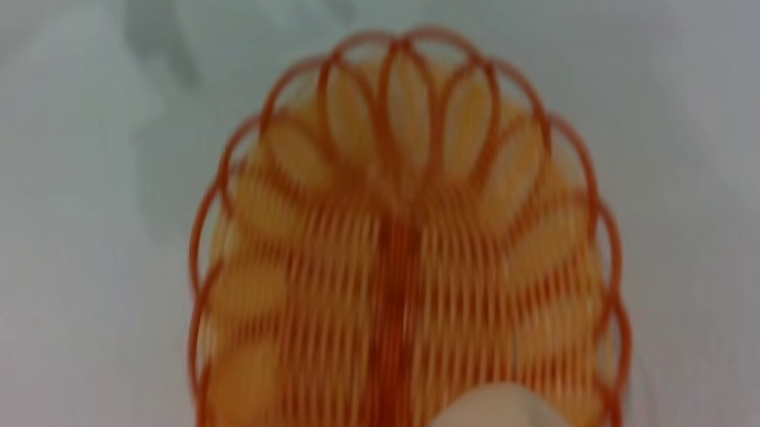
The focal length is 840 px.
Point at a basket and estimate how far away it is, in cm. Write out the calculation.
Pixel: (405, 228)
Edges: (191, 246), (618, 246)
Apparent size = 618 − 191 = 427 px
True size ≈ 16.6 cm
Depth = focal length × true size / apparent size = 840 × 16.6 / 427 = 32.7 cm
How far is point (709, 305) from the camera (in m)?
0.323
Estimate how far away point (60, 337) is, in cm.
31.0
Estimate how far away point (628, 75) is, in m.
0.372
